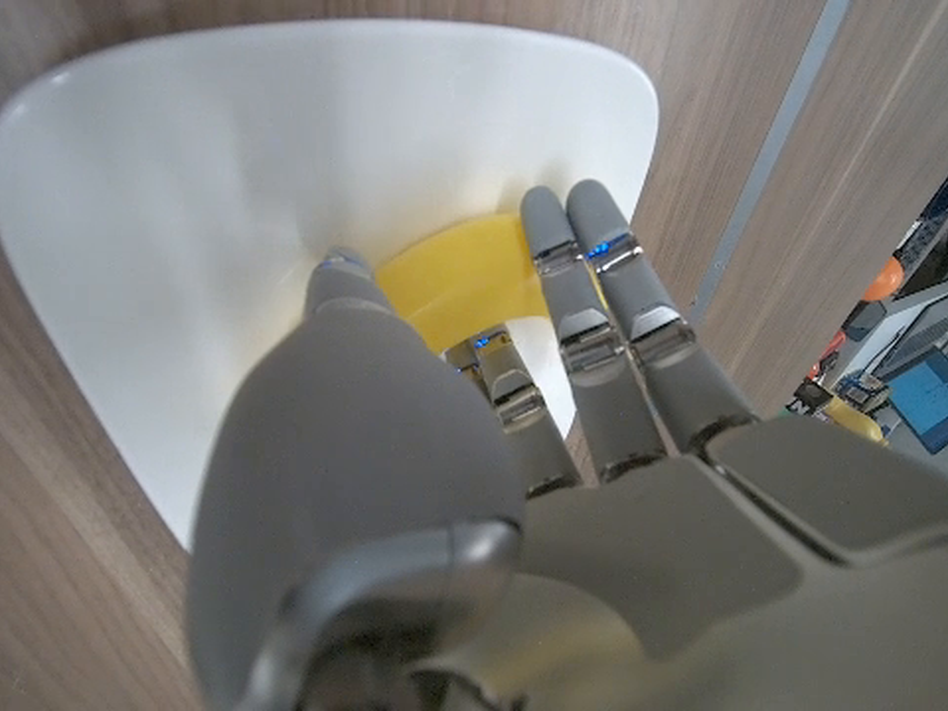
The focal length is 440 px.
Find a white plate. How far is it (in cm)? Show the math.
Location: (160, 218)
Endpoints: (58, 348), (548, 36)
Span in the image = √((548 - 58)² + (348 - 36)²) = 581 px
Real span ≈ 16.1 cm
Depth = focal length × real span / span in the image = 440 × 16.1 / 581 = 12.2 cm
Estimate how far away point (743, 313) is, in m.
0.340
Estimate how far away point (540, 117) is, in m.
0.146
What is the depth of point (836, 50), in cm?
22.2
